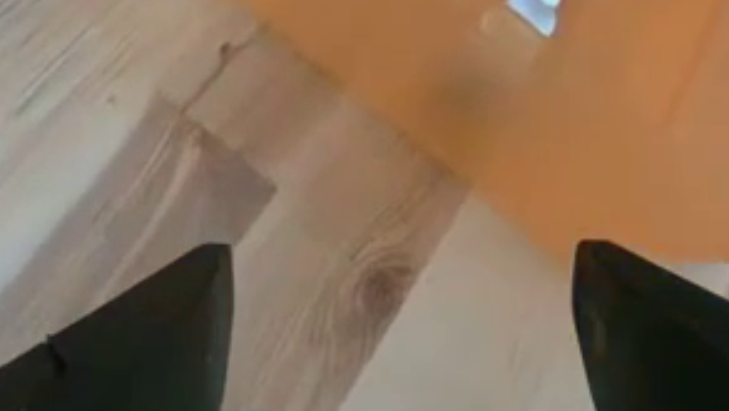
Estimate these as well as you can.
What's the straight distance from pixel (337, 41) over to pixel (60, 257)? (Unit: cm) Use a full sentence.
Going straight from pixel (337, 41) to pixel (60, 257) covers 8.9 cm.
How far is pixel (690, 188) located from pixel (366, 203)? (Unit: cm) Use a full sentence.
Pixel (366, 203) lies at a distance from pixel (690, 188) of about 8.1 cm.
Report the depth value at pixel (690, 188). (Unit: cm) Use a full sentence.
Judging by eye, pixel (690, 188) is 18.8 cm from the camera.
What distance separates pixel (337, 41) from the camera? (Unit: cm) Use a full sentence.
The range from the camera to pixel (337, 41) is 21.4 cm.
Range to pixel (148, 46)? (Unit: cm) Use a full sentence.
In camera coordinates, pixel (148, 46) has a depth of 20.8 cm.
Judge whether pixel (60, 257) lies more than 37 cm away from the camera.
No
